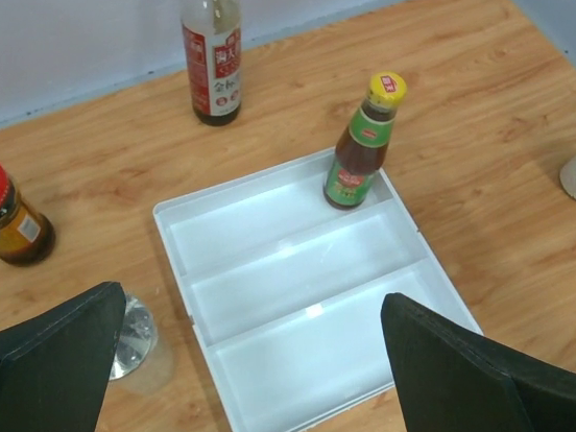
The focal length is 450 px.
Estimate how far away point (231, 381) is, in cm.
46.8
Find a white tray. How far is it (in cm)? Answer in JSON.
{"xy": [289, 265], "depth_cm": 52.3}
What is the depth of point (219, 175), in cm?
57.0
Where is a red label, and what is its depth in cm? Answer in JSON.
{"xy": [194, 39], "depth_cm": 46.9}
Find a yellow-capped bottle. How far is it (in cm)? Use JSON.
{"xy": [360, 150], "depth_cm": 44.5}
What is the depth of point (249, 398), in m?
0.462
